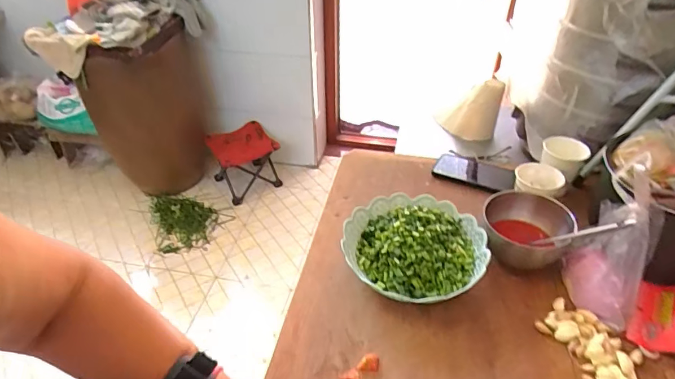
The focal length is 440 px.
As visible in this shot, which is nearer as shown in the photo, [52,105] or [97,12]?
[97,12]

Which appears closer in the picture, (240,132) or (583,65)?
(583,65)

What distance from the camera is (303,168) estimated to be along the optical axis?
211.9 centimetres

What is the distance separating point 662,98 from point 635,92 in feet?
0.130

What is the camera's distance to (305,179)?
6.769ft

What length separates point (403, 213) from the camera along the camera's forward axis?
66.7 centimetres

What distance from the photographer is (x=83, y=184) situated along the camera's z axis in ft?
6.758

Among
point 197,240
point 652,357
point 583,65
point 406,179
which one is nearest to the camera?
point 652,357

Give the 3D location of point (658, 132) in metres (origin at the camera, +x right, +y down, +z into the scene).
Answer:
(0.441, -0.078, 0.607)

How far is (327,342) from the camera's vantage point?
22.39 inches

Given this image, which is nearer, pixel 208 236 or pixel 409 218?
pixel 409 218

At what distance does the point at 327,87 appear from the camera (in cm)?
221.1

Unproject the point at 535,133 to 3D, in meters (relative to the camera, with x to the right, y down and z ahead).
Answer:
(0.391, -0.110, 0.871)

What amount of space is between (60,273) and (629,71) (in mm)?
800

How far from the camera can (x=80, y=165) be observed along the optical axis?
2114 millimetres

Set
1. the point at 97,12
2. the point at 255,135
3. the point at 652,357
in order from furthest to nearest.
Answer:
the point at 255,135 > the point at 97,12 > the point at 652,357

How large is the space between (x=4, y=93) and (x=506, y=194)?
7.367ft

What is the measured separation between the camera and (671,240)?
62.5 cm

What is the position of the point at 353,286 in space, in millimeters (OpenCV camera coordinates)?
(22, 140, 629)

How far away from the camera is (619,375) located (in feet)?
1.671

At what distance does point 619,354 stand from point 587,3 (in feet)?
1.672

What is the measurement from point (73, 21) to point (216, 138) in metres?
0.694

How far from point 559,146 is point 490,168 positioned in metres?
0.208
